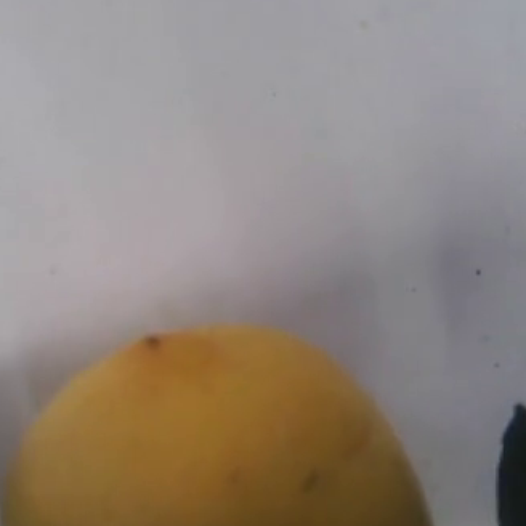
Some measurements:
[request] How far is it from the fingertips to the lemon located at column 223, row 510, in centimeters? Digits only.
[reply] 3.9
